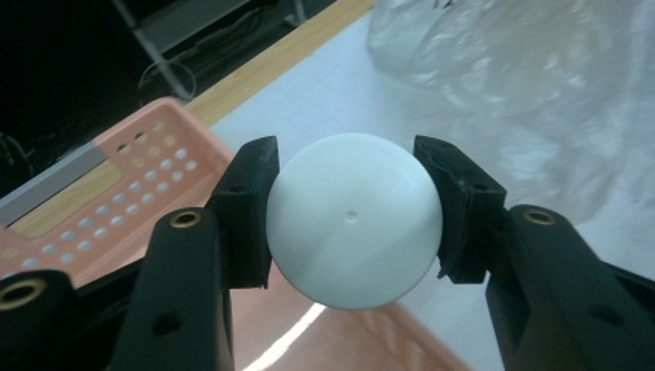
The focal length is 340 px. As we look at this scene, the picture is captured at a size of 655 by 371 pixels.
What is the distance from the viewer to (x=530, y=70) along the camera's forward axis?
0.293 metres

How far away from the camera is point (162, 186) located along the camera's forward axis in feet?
0.943

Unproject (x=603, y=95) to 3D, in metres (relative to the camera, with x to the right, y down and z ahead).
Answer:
(0.220, -0.073, 0.266)

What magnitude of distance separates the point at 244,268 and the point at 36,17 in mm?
1679

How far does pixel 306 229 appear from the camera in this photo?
3.56 inches

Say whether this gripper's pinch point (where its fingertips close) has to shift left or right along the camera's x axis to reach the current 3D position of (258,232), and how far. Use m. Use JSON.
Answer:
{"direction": "left", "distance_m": 0.022}

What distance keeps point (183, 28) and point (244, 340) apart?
5.279ft

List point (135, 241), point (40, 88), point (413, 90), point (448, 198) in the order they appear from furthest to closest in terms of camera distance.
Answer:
point (40, 88)
point (413, 90)
point (135, 241)
point (448, 198)

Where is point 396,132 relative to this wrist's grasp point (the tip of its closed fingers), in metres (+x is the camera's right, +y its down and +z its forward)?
(0.055, -0.043, 0.189)

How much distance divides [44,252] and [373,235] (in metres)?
0.284

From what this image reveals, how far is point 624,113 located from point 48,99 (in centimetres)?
191.6

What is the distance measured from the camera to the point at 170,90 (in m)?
1.592

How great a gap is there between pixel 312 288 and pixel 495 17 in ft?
1.223

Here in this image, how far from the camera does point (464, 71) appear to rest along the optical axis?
308mm

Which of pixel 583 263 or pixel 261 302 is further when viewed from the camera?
pixel 261 302

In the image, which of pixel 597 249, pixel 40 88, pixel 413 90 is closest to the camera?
pixel 597 249

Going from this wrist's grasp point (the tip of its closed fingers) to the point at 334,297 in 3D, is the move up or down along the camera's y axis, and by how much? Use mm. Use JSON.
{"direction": "down", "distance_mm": 34}

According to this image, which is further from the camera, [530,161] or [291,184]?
[530,161]

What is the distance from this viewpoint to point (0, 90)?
54.13 inches

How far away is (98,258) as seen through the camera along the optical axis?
278 millimetres

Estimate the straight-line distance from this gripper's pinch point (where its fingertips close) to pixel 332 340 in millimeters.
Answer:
139

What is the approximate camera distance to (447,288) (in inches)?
8.28

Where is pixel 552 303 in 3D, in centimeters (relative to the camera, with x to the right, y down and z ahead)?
(3.7, 1.9, 5.4)

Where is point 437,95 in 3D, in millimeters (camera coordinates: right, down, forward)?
(100, -83, 305)

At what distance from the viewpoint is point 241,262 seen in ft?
0.278

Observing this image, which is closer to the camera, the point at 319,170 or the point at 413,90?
the point at 319,170

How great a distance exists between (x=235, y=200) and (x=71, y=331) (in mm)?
39
